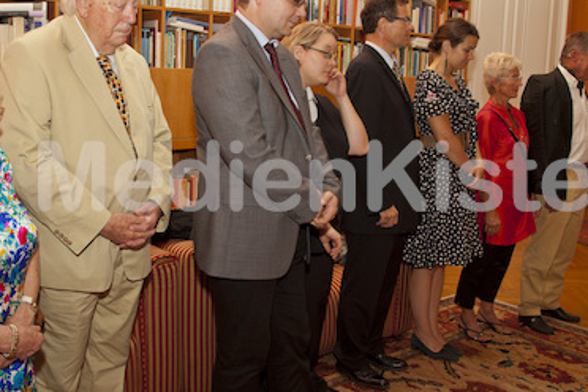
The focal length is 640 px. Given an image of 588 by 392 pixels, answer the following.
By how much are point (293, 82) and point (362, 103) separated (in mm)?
745

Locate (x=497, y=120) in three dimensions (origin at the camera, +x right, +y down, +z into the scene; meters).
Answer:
(1.07, -0.40, 3.46)

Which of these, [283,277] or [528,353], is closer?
[283,277]

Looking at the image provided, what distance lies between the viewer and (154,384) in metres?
2.57

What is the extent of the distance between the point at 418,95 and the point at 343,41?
8.61 ft

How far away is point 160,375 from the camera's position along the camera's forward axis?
2583 mm

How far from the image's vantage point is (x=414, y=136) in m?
2.94

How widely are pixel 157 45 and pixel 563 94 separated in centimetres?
263

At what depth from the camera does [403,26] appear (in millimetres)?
2880

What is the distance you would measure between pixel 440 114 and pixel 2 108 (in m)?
2.00

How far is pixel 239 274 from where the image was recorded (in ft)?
6.42

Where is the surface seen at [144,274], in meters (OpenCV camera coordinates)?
(-0.49, 0.26, 2.11)

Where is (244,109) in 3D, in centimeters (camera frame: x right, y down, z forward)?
(-15, -25, 187)

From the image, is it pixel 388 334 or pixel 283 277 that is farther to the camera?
pixel 388 334

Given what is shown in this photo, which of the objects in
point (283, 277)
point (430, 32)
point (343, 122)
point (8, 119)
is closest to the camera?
point (8, 119)

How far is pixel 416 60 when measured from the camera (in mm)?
6266

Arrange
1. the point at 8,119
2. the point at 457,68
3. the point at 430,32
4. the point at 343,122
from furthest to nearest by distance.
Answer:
the point at 430,32
the point at 457,68
the point at 343,122
the point at 8,119

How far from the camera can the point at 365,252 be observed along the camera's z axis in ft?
9.49

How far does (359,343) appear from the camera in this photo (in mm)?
2986

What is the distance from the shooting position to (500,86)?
3.46 m

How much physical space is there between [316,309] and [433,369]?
93cm

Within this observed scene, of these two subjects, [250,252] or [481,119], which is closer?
[250,252]

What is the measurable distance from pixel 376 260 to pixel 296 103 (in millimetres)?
1059
